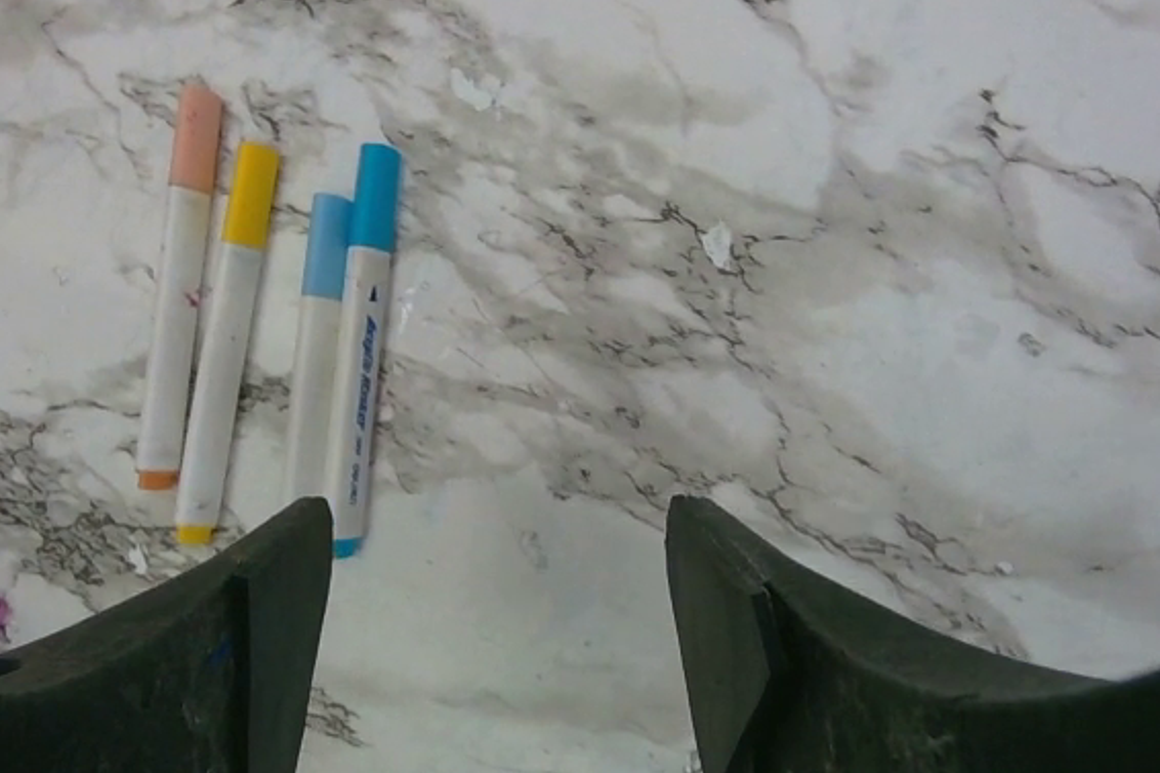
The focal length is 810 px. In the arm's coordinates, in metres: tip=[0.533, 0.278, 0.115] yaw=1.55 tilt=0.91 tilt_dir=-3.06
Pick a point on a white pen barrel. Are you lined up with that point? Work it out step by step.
White pen barrel: at (320, 314)
Where the gripper would land if it went straight down: (548, 479)
Error right in the picture: about -0.066 m
Error up in the picture: about 0.049 m
Picture right, in the arm's axes = (cos(yaw), sin(yaw)) = (cos(1.55), sin(1.55)) = (0.021, 1.000)
Picture up, in the arm's axes = (-sin(yaw), cos(yaw)) = (-1.000, 0.021)
Move = error right * picture right + error up * picture up = -0.066 * (0.021, 1.000) + 0.049 * (-1.000, 0.021) = (-0.050, -0.065) m
New position = tip + move = (0.533, 0.278) + (-0.050, -0.065) = (0.483, 0.213) m
Distance to move = sqrt((-0.050)^2 + (-0.065)^2) = 0.082 m
Lined up (within 0.02 m)? 0.082 >= 0.02, so no
